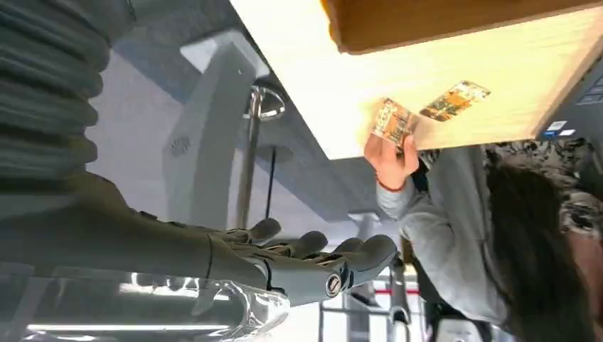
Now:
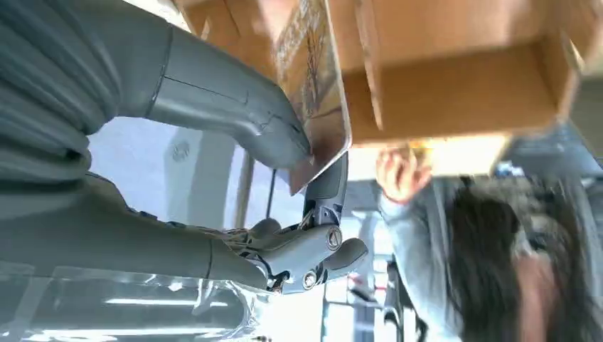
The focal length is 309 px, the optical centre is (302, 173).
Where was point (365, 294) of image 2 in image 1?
[365, 298]
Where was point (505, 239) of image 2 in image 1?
[546, 216]
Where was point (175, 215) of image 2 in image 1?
[177, 213]
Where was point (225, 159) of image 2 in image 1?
[227, 155]
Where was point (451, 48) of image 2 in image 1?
out of view
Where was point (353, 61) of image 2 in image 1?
out of view
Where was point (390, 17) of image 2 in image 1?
out of view
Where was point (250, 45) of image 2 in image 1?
out of view
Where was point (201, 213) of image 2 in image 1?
[204, 210]
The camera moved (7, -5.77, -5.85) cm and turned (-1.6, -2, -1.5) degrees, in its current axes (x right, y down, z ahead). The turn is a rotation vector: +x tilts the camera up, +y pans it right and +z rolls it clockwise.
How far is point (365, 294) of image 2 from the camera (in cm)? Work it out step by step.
Same point in image 1: (365, 298)
Lens distortion: small
Without the rotation = (365, 298) rotated by (1.6, 2, 1.5) degrees = (372, 291)
Shift in x = 372 − 365 = 7 px, too small to triangulate
Estimated depth ≈ 332.5 cm
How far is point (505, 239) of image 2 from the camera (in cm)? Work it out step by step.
Same point in image 1: (546, 216)
Lens distortion: small
Without the rotation = (546, 216) rotated by (1.6, 2, 1.5) degrees = (562, 215)
Shift in x = 562 − 505 = 57 px
Pixels from centre = 562 − 302 = 260 px
Depth = (focal length × move right − pixels from centre × move ahead) ÷ shift = (309 × 7 − 260 × (-5.85)) ÷ 57 = (2163 − (-1521)) ÷ 57 = 3684 ÷ 57 = 64.6 cm
